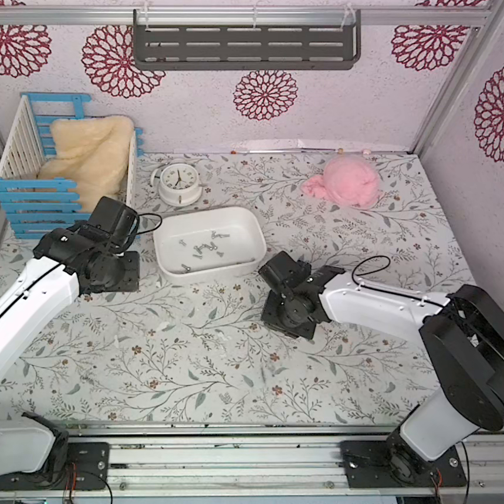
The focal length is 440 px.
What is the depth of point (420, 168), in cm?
120.9
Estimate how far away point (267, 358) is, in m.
0.878
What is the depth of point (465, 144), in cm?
107.3
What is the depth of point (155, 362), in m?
0.869
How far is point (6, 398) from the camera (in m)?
0.828
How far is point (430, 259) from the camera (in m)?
1.020
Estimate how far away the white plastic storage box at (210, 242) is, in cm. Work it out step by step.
Endpoints: (155, 252), (266, 233)
Actual size ~ 26.6 cm
Apparent size = sqrt((266 - 155)**2 + (252 - 233)**2) = 113 px
Distance from the camera = focal length * actual size / apparent size = 440 * 26.6 / 113 = 103.6 cm
